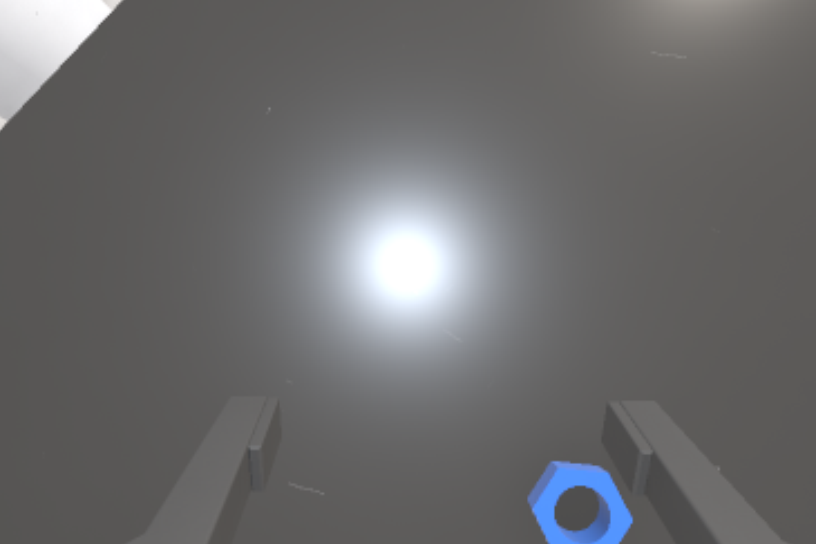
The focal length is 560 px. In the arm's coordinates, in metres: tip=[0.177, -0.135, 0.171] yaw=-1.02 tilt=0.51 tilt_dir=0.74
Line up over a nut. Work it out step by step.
Nut: pixel (598, 531)
Where the gripper would land: (447, 397)
Offset right in the picture ≈ 0.045 m
Offset up in the picture ≈ -0.039 m
Picture right, in the arm's axes = (cos(yaw), sin(yaw)) = (cos(-1.02), sin(-1.02)) = (0.523, -0.852)
Picture up, in the arm's axes = (-sin(yaw), cos(yaw)) = (0.852, 0.523)
Move = offset right * picture right + offset up * picture up = 0.045 * (0.523, -0.852) + (-0.039) * (0.852, 0.523) = (-0.010, -0.059) m
Target = tip + move = (0.177, -0.135) + (-0.010, -0.059) = (0.167, -0.194) m
Distance to move = sqrt((-0.010)^2 + (-0.059)^2) = 0.060 m
Already lined up (within 0.02 m)? 0.060 >= 0.02, so no
